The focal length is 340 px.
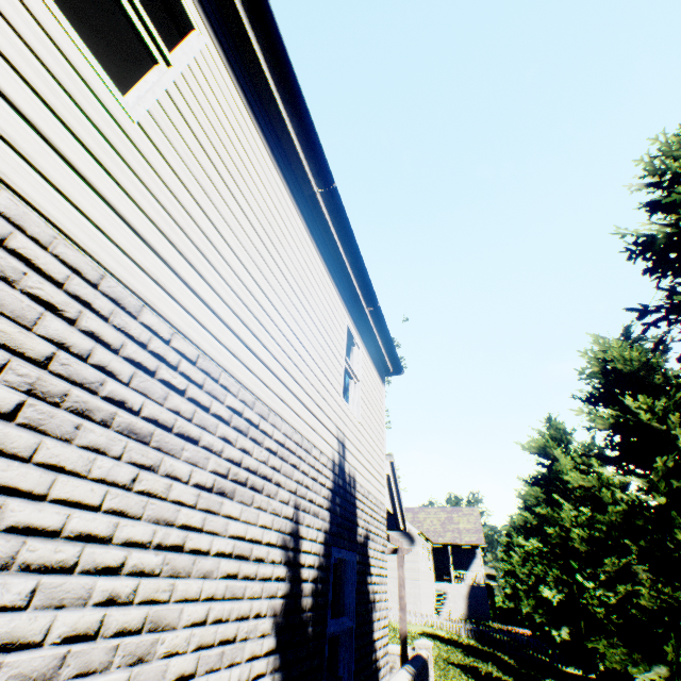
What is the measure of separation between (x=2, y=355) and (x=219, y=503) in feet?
5.11

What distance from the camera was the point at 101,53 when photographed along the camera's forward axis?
365 centimetres

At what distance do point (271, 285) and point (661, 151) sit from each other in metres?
8.00

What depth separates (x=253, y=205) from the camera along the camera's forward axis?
3404 millimetres

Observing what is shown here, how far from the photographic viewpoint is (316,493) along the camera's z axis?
3.87 meters

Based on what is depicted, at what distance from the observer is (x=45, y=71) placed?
64.0 inches

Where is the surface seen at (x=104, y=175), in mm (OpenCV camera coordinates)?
(-1284, -901, 1854)

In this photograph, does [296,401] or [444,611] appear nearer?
[296,401]

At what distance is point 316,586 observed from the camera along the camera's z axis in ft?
11.6

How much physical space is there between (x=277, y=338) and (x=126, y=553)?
7.02ft

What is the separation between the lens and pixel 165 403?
6.65 ft

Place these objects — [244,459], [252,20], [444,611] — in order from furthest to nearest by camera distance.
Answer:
1. [444,611]
2. [252,20]
3. [244,459]

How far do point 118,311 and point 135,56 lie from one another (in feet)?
11.7

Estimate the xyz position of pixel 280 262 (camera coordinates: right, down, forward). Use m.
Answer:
(-0.67, -0.87, 3.81)

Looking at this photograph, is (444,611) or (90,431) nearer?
(90,431)

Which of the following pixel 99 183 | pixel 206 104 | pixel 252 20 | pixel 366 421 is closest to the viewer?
pixel 99 183

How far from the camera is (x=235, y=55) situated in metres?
3.48

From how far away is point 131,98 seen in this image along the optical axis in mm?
2156

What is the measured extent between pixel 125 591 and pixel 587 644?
63.6 ft

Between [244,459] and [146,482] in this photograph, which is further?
[244,459]

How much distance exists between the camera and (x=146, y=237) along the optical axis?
2.06m

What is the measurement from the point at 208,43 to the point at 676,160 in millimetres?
8176

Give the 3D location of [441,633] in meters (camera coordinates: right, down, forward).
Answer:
(6.72, 19.59, 22.75)
